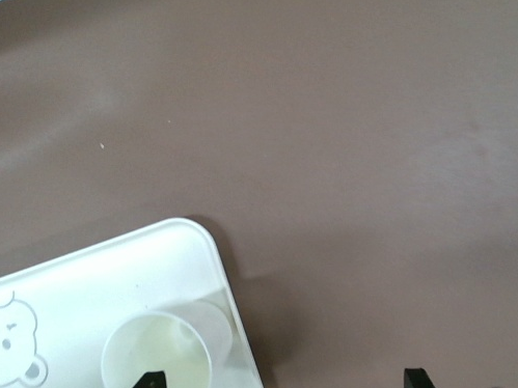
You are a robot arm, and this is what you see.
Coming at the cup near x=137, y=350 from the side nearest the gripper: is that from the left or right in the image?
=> right
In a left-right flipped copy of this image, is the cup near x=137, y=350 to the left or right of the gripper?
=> right
